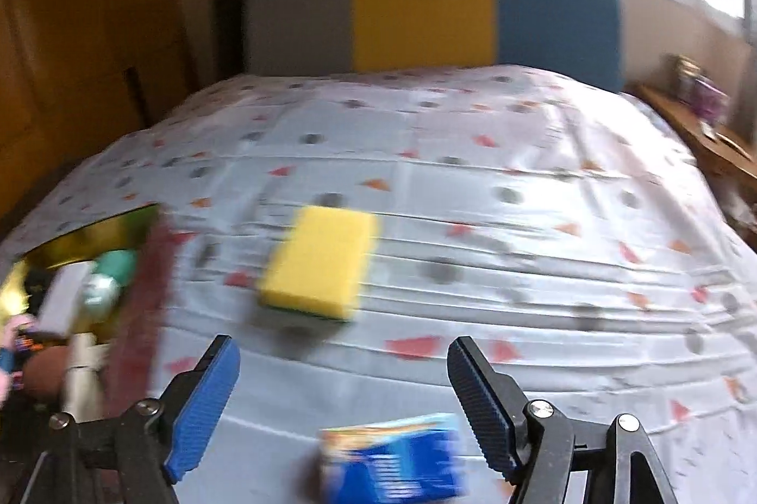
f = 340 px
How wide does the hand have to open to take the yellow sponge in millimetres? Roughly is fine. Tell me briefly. The yellow sponge measures 76 mm across.
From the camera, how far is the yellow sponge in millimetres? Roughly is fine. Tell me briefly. Seen from the camera, the yellow sponge lies at a depth of 256 mm.
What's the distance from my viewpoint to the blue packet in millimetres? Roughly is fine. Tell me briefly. From the viewpoint of this photo, the blue packet is 150 mm away.
